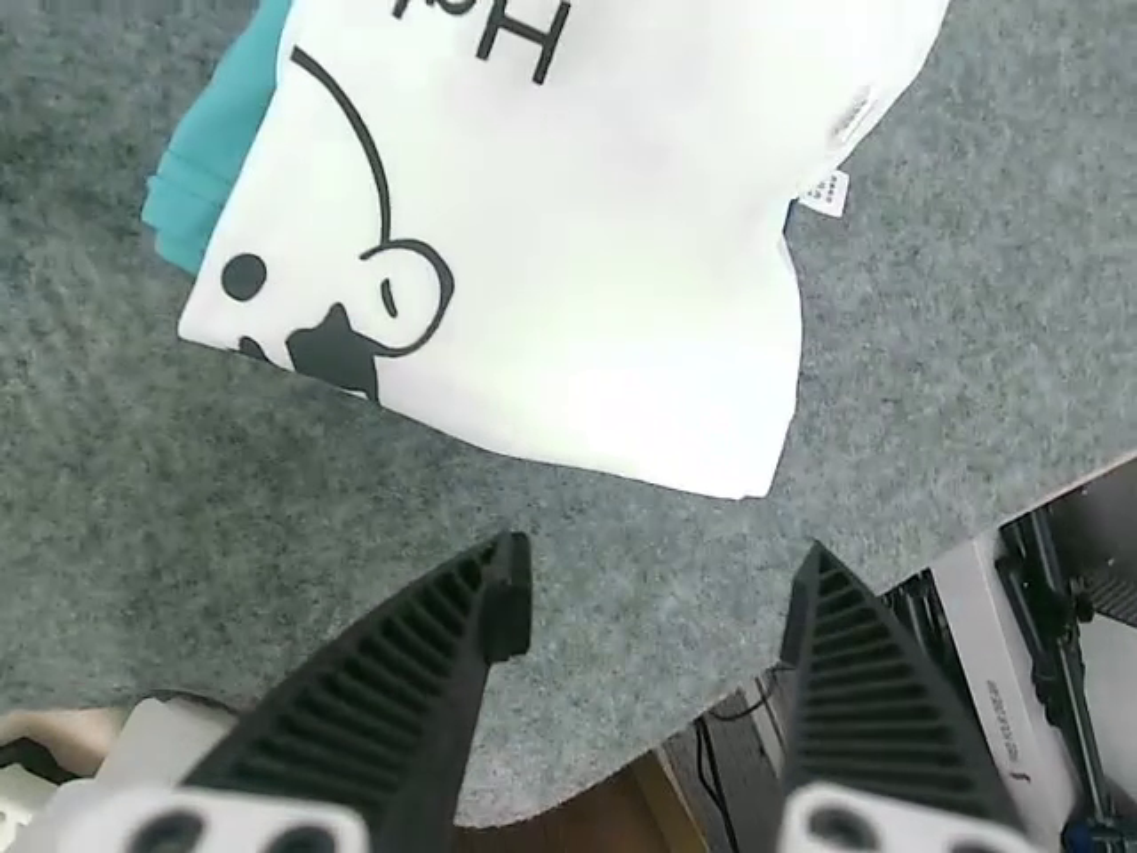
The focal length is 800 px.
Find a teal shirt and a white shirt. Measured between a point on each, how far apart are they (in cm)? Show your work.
Teal shirt: at (196, 167), depth ≈ 19.6 cm
White shirt: at (587, 212), depth ≈ 18.8 cm
Offset across the image ≈ 9.6 cm
Depth offset = 19.6 − 18.8 = 0.8 cm
Distance = √(offset across the image² + depth offset²) = √(9.6² + 0.8²) = 9.6 cm
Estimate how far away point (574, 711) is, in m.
0.256
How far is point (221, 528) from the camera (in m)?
0.237
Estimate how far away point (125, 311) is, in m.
0.234
